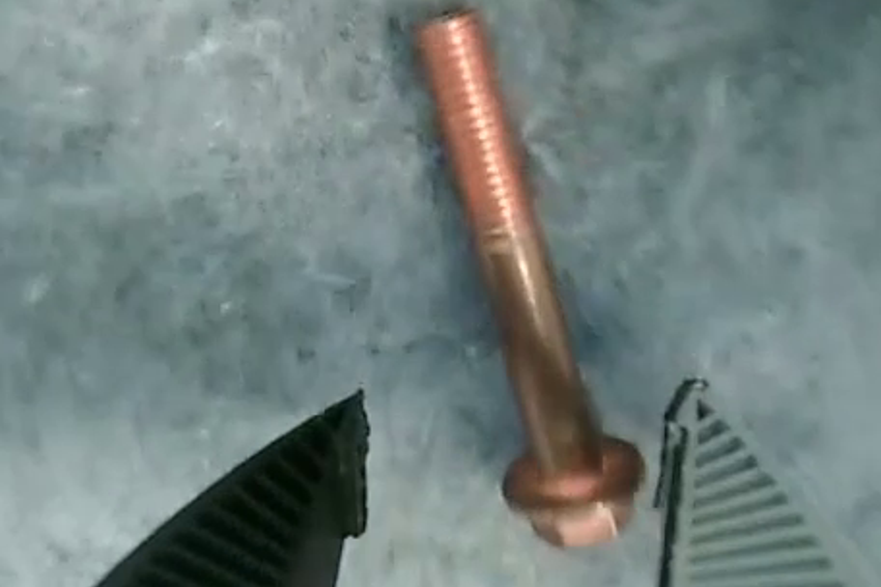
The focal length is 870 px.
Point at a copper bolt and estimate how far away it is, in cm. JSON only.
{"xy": [518, 273], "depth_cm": 11.7}
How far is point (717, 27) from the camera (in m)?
0.114
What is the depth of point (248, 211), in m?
0.124
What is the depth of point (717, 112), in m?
0.118
